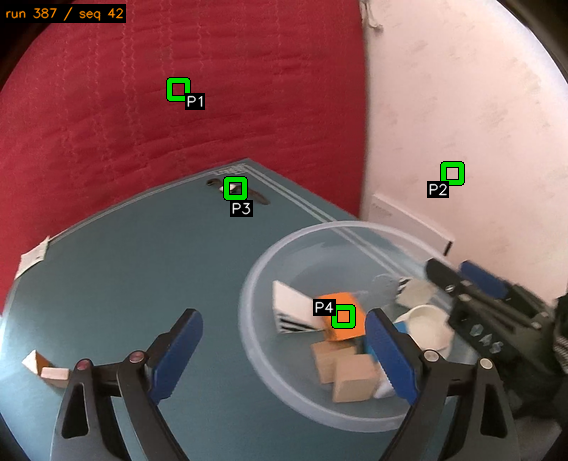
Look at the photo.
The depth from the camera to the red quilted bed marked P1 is 37.3 cm.
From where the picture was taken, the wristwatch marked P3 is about 40.0 cm away.
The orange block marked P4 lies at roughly 15.9 cm from the camera.
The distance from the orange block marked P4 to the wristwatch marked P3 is 32.5 cm.
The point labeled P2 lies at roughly 51.0 cm from the camera.
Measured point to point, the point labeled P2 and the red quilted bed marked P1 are 80.5 cm apart.
